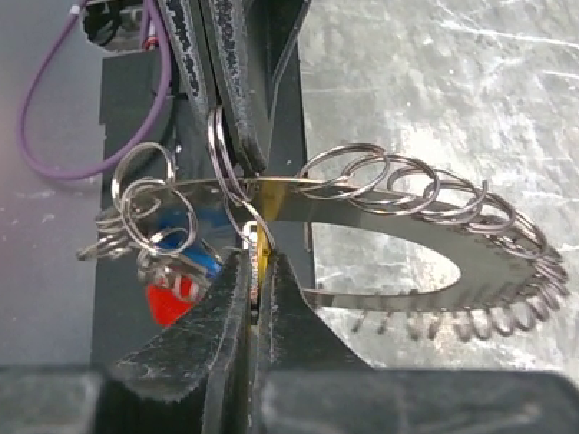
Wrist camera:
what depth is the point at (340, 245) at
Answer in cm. Approx. 39.9 cm
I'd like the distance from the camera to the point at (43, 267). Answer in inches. Approx. 16.1 in
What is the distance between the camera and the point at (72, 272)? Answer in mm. Approx. 407 mm
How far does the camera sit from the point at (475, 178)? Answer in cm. Approx. 40.7 cm
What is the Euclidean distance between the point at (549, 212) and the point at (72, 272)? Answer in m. Approx. 0.341 m
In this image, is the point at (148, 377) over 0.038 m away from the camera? Yes
